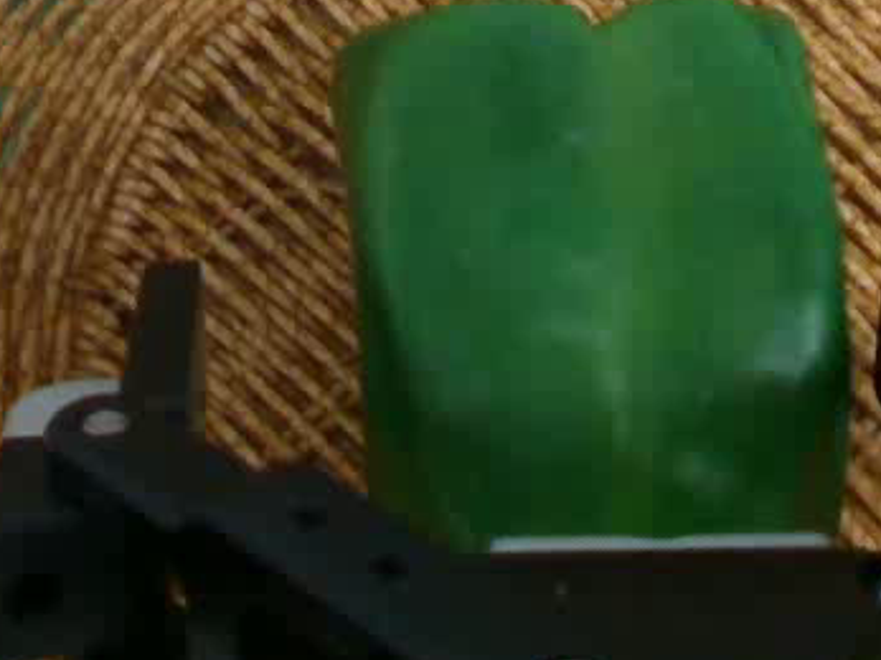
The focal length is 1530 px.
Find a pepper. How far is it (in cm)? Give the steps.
Pixel: (605, 349)
Opposite edges: (358, 279), (838, 258)
Size in pixels = √((838 - 358)² + (279 - 258)²) = 480 px
True size ≈ 5.4 cm
Depth = focal length × true size / size in pixels = 1530 × 5.4 / 480 = 17.2 cm
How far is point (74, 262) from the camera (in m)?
0.248
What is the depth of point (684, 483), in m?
0.167
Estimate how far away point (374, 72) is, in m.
0.190
